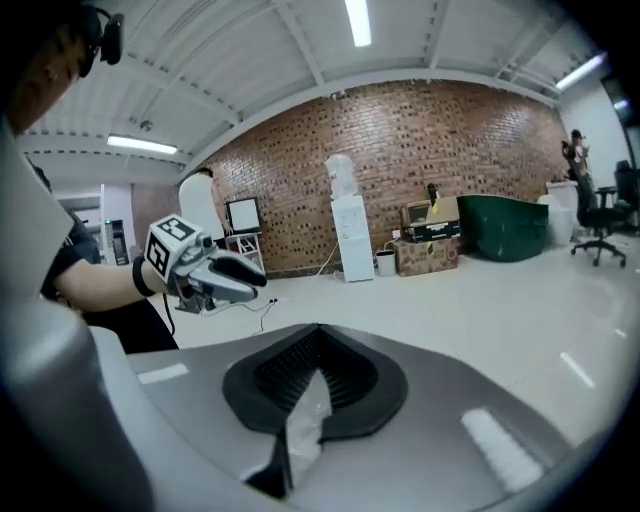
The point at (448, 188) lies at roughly 1.40 meters from the camera.
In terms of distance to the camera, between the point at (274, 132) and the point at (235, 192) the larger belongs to the point at (235, 192).
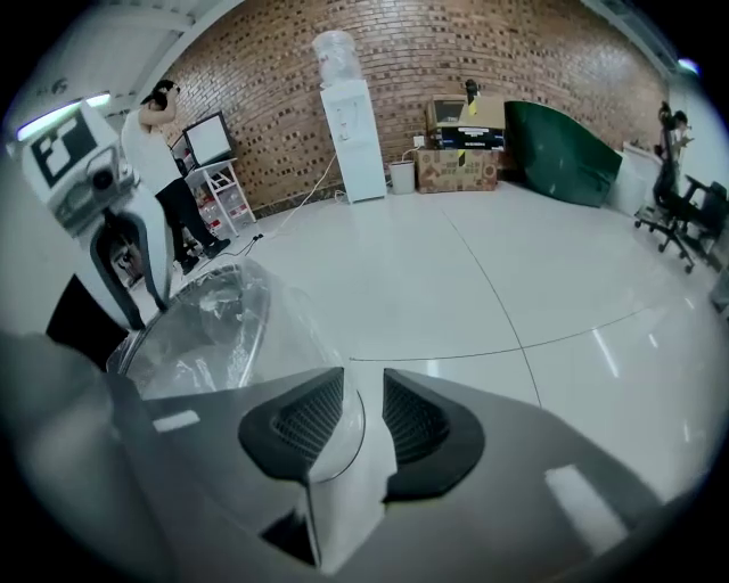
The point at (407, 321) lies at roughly 0.42 meters from the camera.
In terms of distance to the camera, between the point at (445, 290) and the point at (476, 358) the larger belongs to the point at (445, 290).
